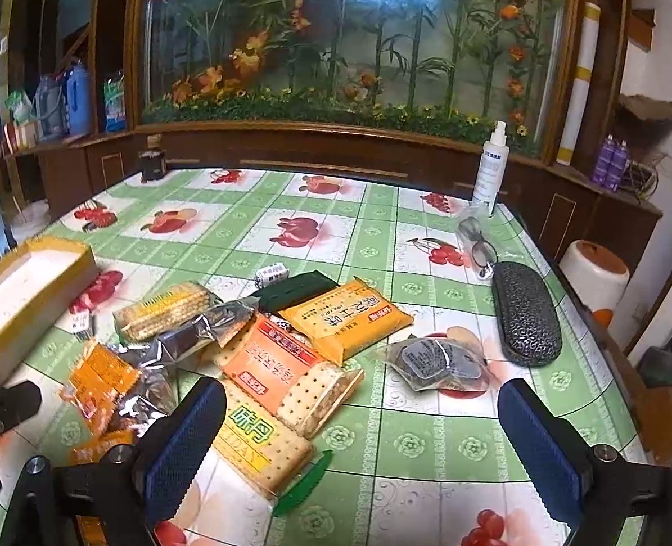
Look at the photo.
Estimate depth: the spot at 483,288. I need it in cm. 39.8 cm.
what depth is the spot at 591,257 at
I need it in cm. 100.6 cm.
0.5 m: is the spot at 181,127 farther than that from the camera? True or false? True.
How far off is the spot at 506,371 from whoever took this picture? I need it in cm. 28.6 cm.
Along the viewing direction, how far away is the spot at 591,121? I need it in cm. 109.4 cm.
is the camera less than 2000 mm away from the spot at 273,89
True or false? True.
